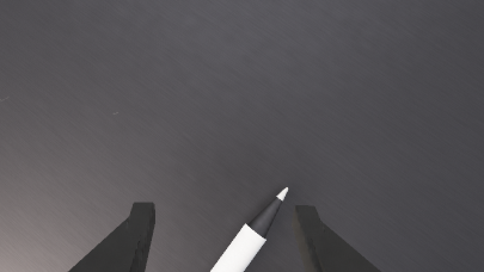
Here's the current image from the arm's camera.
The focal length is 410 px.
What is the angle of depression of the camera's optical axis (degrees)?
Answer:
83
